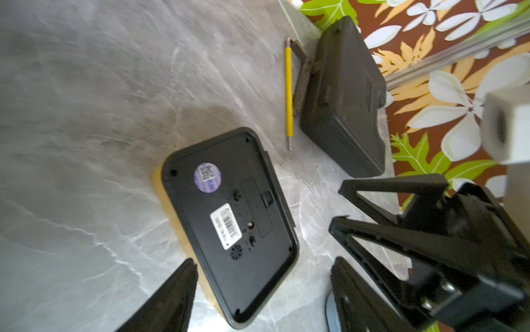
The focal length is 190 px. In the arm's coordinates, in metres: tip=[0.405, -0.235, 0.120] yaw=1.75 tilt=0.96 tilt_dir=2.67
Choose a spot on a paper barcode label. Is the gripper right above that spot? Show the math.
Paper barcode label: at (223, 219)
Where the gripper would land: (206, 250)
Error right in the picture: about 0.013 m
Error up in the picture: about 0.022 m
Picture right, in the arm's axes = (cos(yaw), sin(yaw)) = (cos(1.75), sin(1.75)) = (-0.178, 0.984)
Picture up, in the arm's axes = (-sin(yaw), cos(yaw)) = (-0.984, -0.178)
Move = error right * picture right + error up * picture up = 0.013 * (-0.178, 0.984) + 0.022 * (-0.984, -0.178) = (-0.024, 0.009) m
New position = tip + move = (0.405, -0.235) + (-0.024, 0.009) = (0.381, -0.226) m
Length of the move = sqrt((-0.024)^2 + 0.009^2) = 0.026 m
Lined up (within 0.02 m)? 0.026 >= 0.02, so no
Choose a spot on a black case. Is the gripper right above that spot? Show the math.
Black case: at (346, 89)
Where the gripper would land: (206, 250)
Error right in the picture: about 0.196 m
Error up in the picture: about 0.201 m
Picture right, in the arm's axes = (cos(yaw), sin(yaw)) = (cos(1.75), sin(1.75)) = (-0.178, 0.984)
Picture up, in the arm's axes = (-sin(yaw), cos(yaw)) = (-0.984, -0.178)
Move = error right * picture right + error up * picture up = 0.196 * (-0.178, 0.984) + 0.201 * (-0.984, -0.178) = (-0.233, 0.157) m
New position = tip + move = (0.405, -0.235) + (-0.233, 0.157) = (0.172, -0.078) m
Length of the move = sqrt((-0.233)^2 + 0.157^2) = 0.281 m
Lined up (within 0.02 m)? 0.281 >= 0.02, so no
